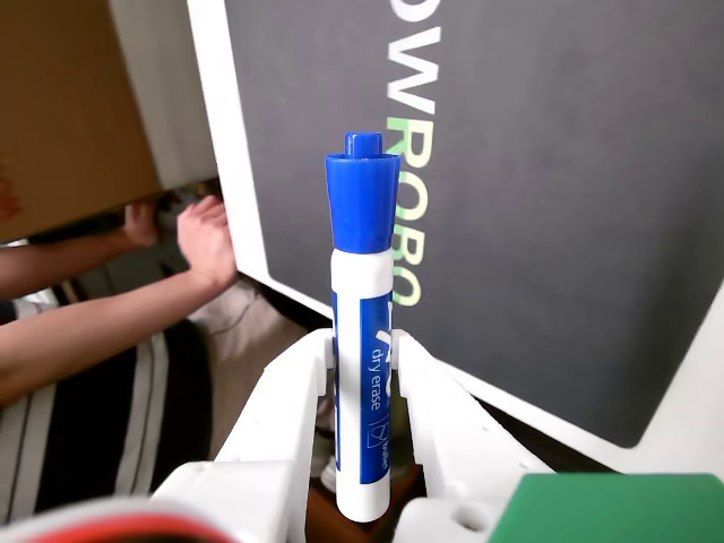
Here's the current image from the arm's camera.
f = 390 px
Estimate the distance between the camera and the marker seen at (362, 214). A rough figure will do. 0.12 meters
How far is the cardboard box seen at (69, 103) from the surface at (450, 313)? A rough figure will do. 0.66 meters
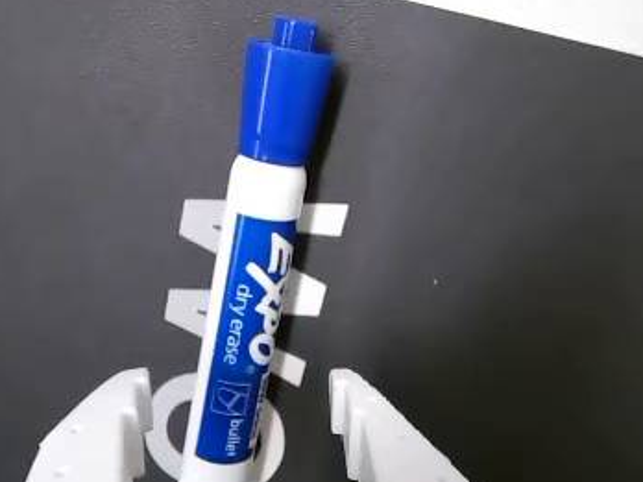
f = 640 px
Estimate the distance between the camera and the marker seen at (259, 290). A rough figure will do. 0.15 meters
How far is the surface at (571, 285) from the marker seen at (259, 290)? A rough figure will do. 0.08 meters
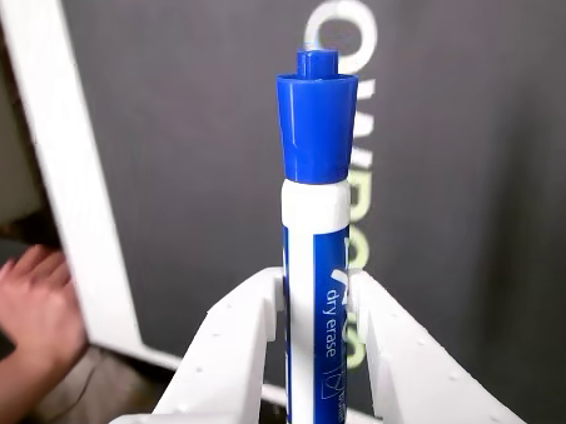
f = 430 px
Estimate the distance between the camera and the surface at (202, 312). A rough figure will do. 0.39 meters
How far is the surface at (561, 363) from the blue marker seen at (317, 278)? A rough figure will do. 0.21 meters
